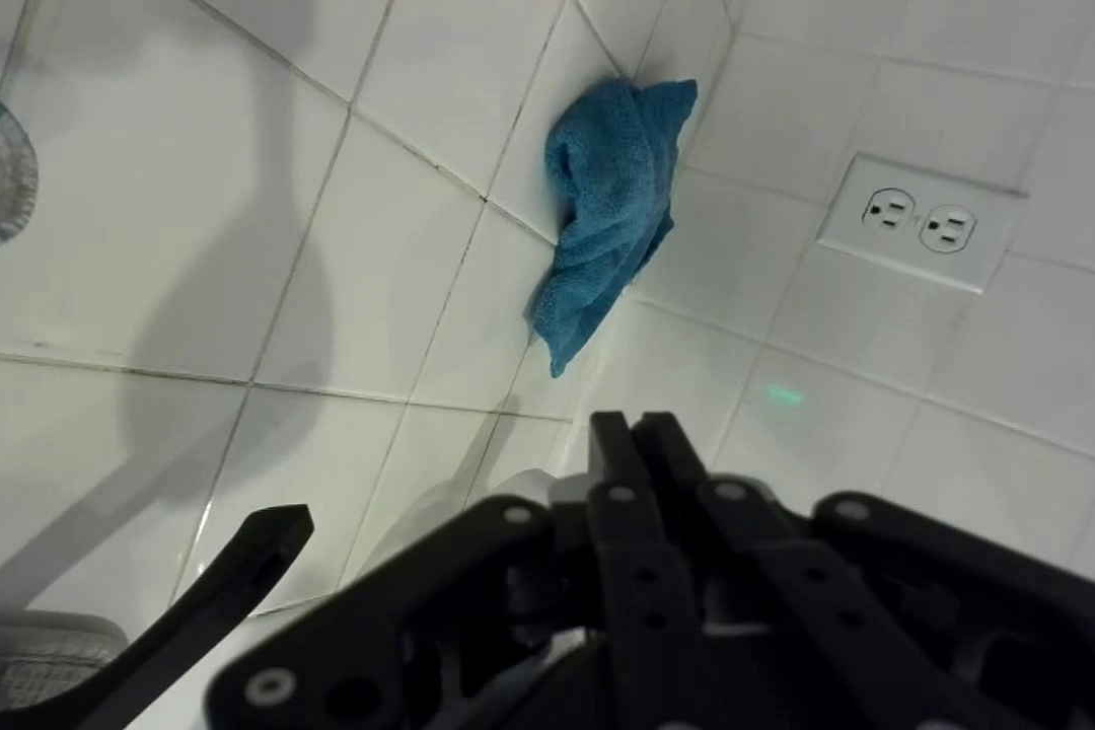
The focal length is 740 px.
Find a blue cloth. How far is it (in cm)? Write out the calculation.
Position in the image: (609, 145)
Opposite edges: (580, 349), (627, 83)
Apparent span = sqrt((627 - 580)^2 + (349 - 83)^2) = 270 px
True span ≈ 16.3 cm
Depth = focal length * true span / apparent span = 740 * 16.3 / 270 = 44.7 cm
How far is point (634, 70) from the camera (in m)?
0.464
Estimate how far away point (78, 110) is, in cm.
20.4
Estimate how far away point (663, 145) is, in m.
0.453
